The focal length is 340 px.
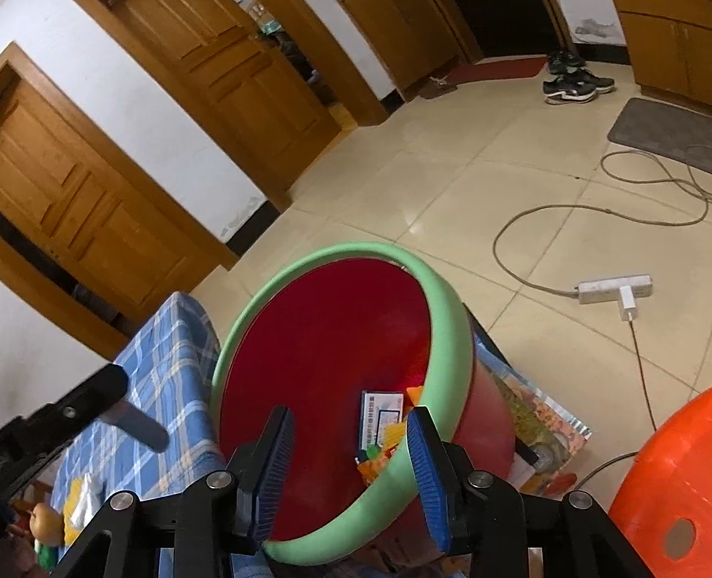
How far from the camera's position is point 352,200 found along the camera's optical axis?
1.540 m

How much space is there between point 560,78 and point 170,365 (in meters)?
1.797

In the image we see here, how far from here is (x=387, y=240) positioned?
119.5 cm

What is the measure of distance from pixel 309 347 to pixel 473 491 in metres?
0.294

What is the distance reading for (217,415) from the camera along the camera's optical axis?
10.94 inches

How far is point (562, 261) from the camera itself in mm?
744

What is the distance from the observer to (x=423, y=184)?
130.2 cm

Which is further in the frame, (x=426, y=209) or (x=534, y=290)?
(x=426, y=209)

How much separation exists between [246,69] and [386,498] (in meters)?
2.368

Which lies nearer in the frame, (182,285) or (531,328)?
(531,328)

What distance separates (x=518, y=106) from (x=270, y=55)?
63.91 inches

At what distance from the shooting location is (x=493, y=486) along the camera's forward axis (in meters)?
0.068

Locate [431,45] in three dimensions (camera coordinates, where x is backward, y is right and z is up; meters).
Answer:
(-1.959, 0.541, 1.795)

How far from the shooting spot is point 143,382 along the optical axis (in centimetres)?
32.1

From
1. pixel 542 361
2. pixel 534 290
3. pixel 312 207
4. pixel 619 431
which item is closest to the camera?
pixel 619 431

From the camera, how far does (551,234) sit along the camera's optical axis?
80.8 cm

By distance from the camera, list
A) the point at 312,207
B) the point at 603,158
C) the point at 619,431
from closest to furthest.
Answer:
the point at 619,431
the point at 603,158
the point at 312,207

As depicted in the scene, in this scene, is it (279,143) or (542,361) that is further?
(279,143)

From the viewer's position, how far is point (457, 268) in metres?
0.930

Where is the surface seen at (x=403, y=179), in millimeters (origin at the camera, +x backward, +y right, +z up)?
(-1420, 204, 482)

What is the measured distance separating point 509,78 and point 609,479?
2.050 meters

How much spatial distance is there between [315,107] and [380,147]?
81.0 cm

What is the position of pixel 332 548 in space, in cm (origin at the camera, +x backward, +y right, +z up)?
(-12.7, -1.1, -12.3)
